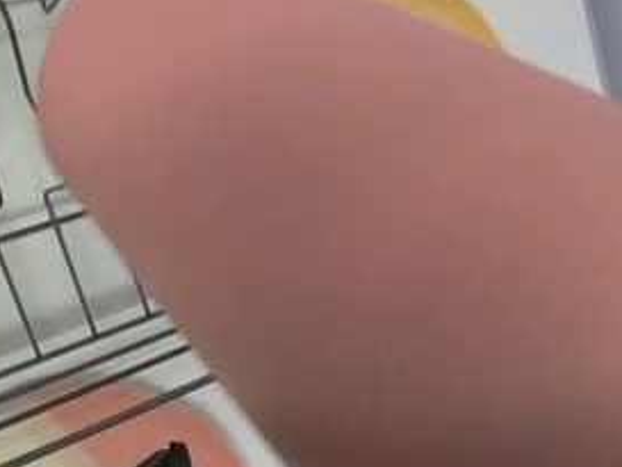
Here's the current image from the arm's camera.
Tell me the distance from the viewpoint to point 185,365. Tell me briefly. Approximately 51.6 centimetres.
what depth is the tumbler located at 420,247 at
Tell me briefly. Roughly 11.8 centimetres from the viewpoint.
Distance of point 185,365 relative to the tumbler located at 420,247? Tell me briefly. Looks like 41.4 centimetres.
